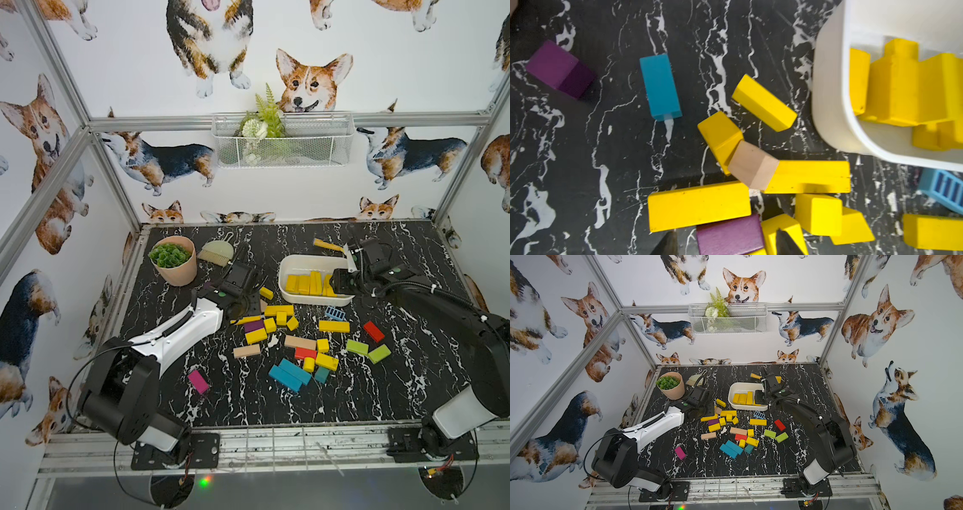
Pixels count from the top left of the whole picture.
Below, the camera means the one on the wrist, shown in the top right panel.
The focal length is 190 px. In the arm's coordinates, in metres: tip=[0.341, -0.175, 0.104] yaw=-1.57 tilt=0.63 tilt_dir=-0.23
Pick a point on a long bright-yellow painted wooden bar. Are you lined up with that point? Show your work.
Long bright-yellow painted wooden bar: pixel (699, 205)
Where the gripper would land if lowered straight down: (714, 207)
Error right in the image ≈ -0.013 m
Error up in the image ≈ 0.002 m
Image right, in the arm's axes = (cos(yaw), sin(yaw)) = (cos(-1.57), sin(-1.57)) = (0.001, -1.000)
Image up, in the arm's axes = (-sin(yaw), cos(yaw)) = (1.000, 0.001)
Move = error right * image right + error up * image up = -0.013 * (0.001, -1.000) + 0.002 * (1.000, 0.001) = (0.002, 0.013) m
Target = tip + move = (0.341, -0.175) + (0.002, 0.013) = (0.343, -0.162) m
Length of the move = sqrt(0.002^2 + 0.013^2) = 0.013 m
Lined up (within 0.02 m)? 0.013 < 0.02, so yes
